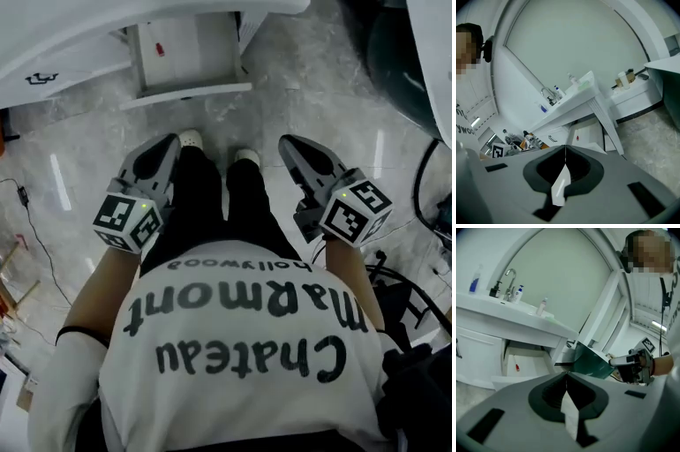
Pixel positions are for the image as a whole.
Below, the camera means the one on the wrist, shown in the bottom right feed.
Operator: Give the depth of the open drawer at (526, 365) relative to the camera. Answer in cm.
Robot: 32.9 centimeters
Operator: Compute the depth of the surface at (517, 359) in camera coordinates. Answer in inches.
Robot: 12.3 inches
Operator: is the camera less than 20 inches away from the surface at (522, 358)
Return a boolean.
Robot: true
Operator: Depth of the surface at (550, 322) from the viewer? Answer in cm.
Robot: 26.7 centimeters
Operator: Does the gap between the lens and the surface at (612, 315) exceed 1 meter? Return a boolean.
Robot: true
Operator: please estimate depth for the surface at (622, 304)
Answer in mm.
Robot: 1669 millimeters
